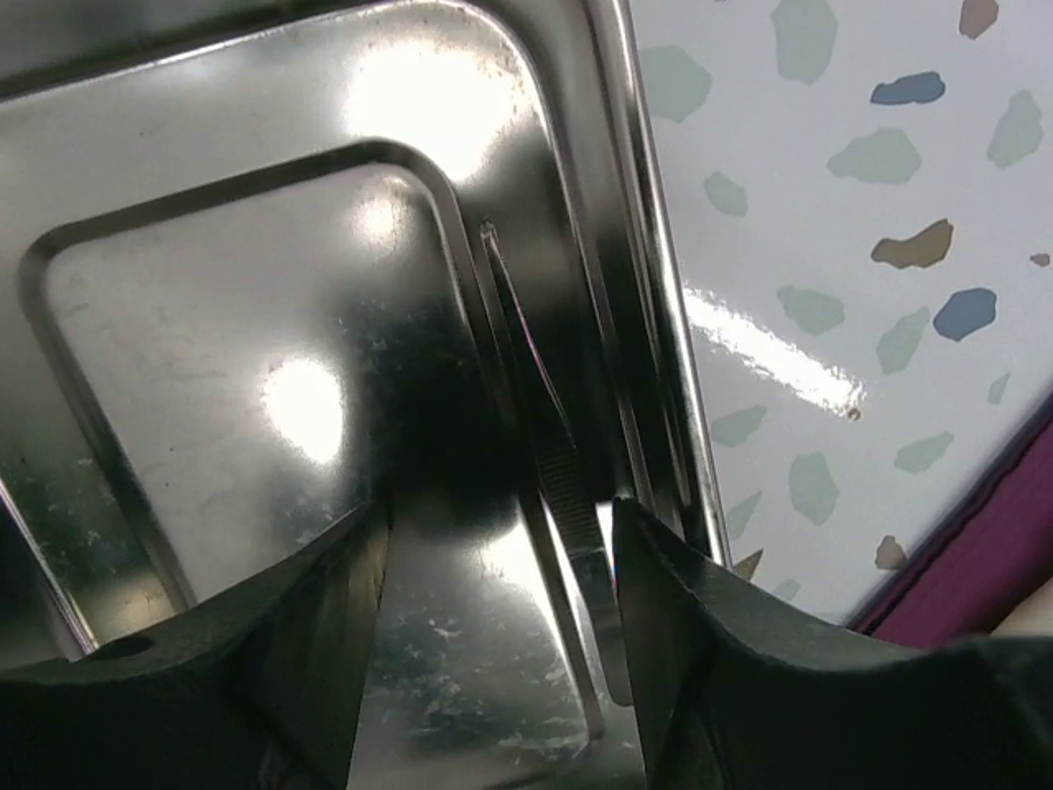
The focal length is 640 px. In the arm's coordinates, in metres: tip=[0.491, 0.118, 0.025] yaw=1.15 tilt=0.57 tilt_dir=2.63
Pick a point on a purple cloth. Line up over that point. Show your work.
Purple cloth: pixel (989, 563)
Where the gripper would land: (501, 492)
Gap right in the image ≈ 0.130 m
Gap up in the image ≈ -0.023 m
Image right, in the arm's axes = (cos(yaw), sin(yaw)) = (cos(1.15), sin(1.15)) = (0.408, 0.913)
Image up, in the arm's axes = (-sin(yaw), cos(yaw)) = (-0.913, 0.408)
Move = gap right * image right + gap up * image up = 0.130 * (0.408, 0.913) + (-0.023) * (-0.913, 0.408) = (0.074, 0.109) m
Target = tip + move = (0.491, 0.118) + (0.074, 0.109) = (0.565, 0.227) m
Length of the move = sqrt(0.074^2 + 0.109^2) = 0.132 m
Lined up before moving (within 0.02 m)? 0.132 >= 0.02, so no
